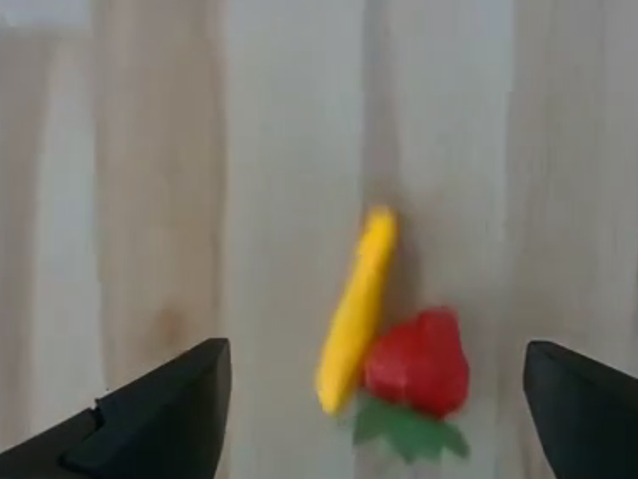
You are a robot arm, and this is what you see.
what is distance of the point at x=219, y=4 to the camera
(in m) 0.18
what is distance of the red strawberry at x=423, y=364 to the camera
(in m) 0.16
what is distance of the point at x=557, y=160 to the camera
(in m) 0.18
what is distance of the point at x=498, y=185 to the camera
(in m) 0.18
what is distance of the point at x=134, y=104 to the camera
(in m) 0.18
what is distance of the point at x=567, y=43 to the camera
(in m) 0.17
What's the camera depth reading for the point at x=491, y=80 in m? 0.17
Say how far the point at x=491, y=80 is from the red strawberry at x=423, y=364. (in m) 0.09
